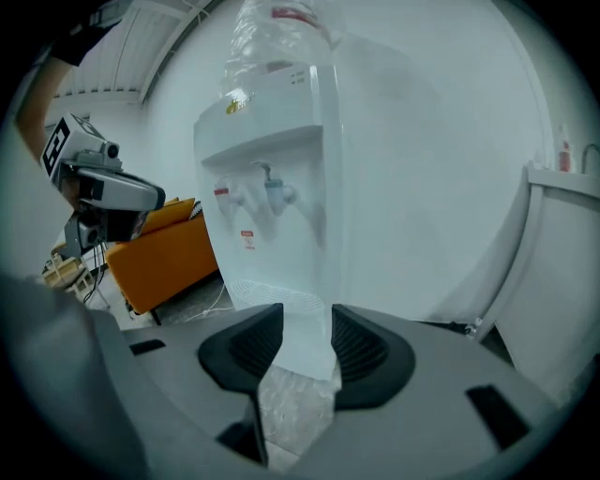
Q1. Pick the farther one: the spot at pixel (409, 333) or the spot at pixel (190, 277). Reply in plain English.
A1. The spot at pixel (190, 277) is deeper.

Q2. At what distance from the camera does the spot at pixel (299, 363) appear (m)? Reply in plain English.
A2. Looks like 0.424 m.

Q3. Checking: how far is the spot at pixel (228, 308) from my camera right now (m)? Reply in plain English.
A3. 0.775 m.

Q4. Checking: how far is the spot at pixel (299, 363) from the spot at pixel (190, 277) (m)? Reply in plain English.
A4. My estimate is 0.829 m.

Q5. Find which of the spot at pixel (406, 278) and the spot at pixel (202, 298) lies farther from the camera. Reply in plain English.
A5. The spot at pixel (202, 298), it's more distant.

